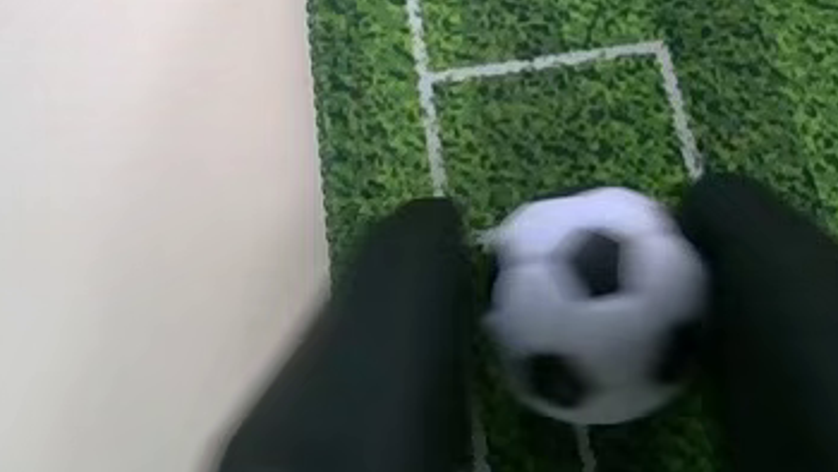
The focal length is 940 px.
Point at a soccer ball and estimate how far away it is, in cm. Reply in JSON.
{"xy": [597, 300], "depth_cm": 8.4}
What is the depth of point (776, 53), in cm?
11.5
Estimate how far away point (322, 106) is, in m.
0.111
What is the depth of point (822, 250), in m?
0.080
